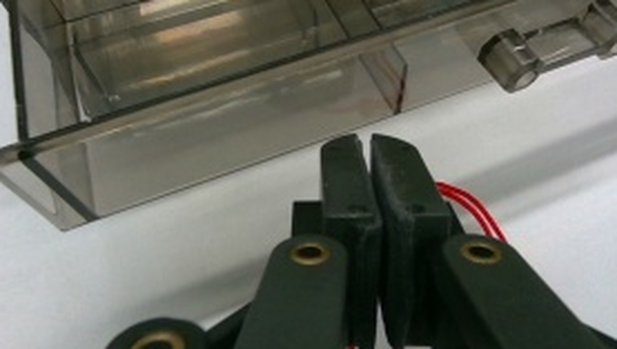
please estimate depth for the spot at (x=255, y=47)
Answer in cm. Its depth is about 17.0cm.
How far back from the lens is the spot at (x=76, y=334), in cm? Roughly 12.8cm from the viewpoint.
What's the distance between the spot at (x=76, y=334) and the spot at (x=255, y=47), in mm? About 104mm.
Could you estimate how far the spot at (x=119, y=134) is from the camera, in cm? It's roughly 8.3cm from the lens.
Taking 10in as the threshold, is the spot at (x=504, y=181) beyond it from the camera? no
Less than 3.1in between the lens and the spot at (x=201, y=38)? no
